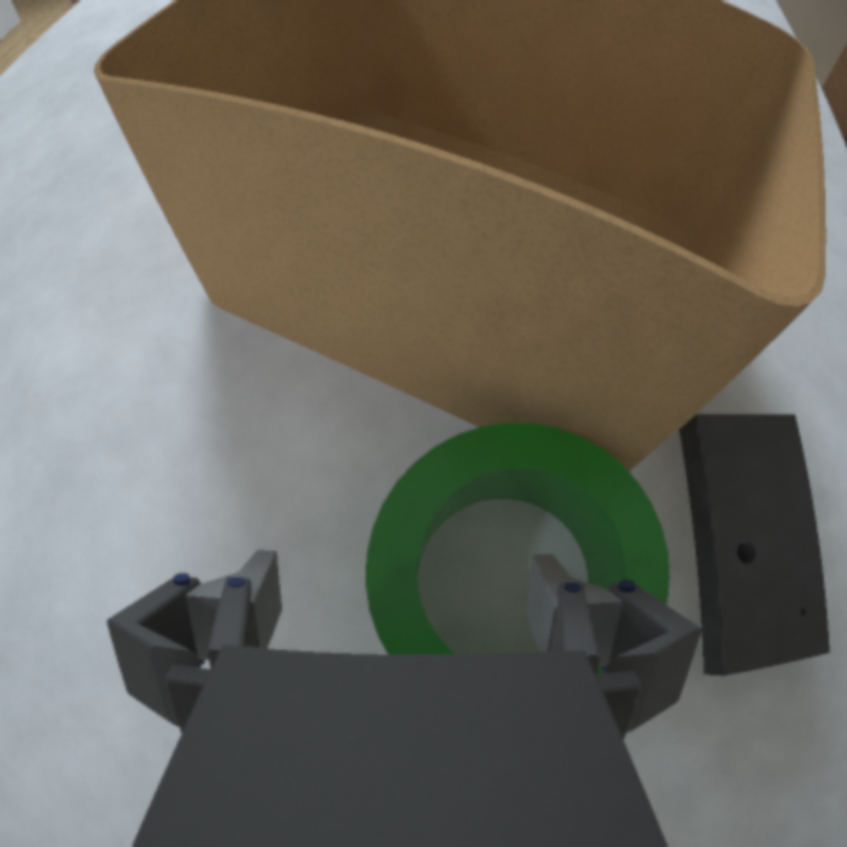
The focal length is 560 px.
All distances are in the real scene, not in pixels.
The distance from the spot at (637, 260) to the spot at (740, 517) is 161 millimeters.
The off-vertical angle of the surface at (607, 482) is 90 degrees.
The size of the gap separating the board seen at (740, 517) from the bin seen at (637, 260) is 16 millimeters.
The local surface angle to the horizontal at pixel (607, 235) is 90 degrees.
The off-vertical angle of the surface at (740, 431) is 90 degrees.
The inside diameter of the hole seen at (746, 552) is 11 millimeters.
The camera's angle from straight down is 22 degrees.
